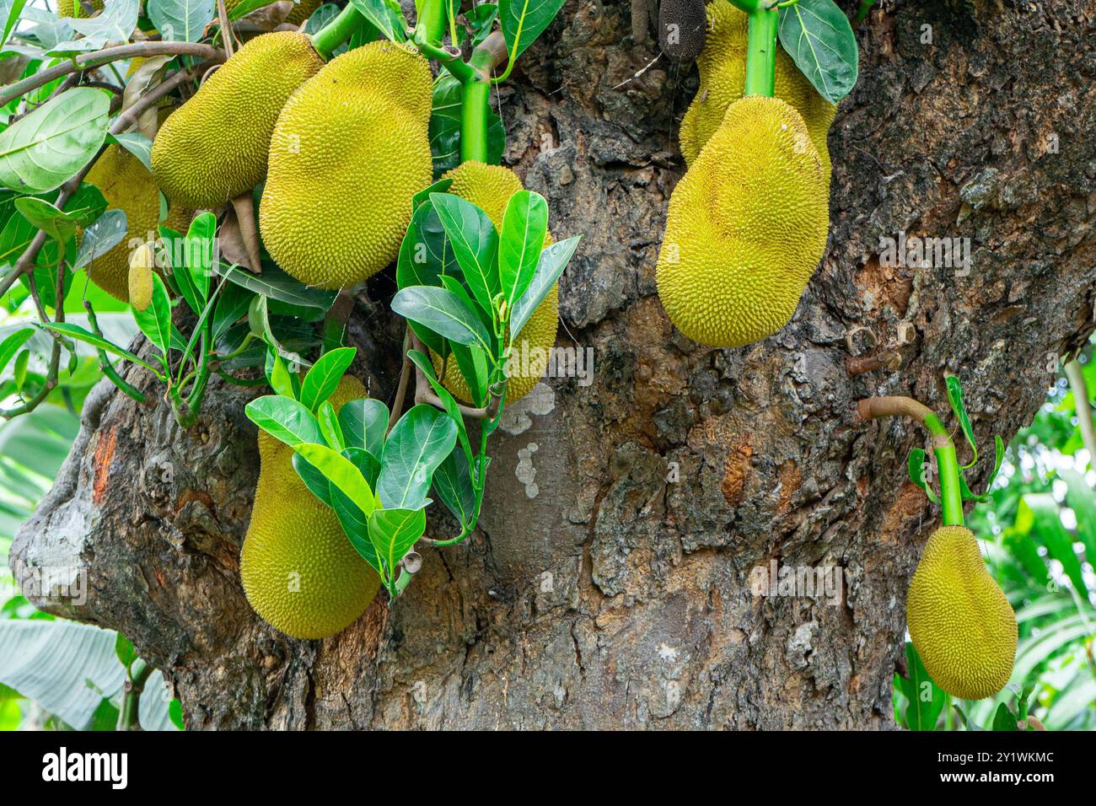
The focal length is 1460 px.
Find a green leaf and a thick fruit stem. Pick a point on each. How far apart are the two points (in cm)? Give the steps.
Green leaf: pixel (471, 244), depth ≈ 185.6 cm
Thick fruit stem: pixel (938, 448), depth ≈ 221.0 cm
Difference in the image plane ≈ 73.9 cm
Depth difference = 221.0 − 185.6 = 35.4 cm
Straight-line distance = √(difference in the image plane² + depth difference²) = √(73.9² + 35.4²) = 81.9 cm
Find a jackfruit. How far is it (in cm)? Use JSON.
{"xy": [302, 550], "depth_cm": 198.1}
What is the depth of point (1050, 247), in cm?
226.0
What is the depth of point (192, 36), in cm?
214.6
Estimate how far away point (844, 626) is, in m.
2.237
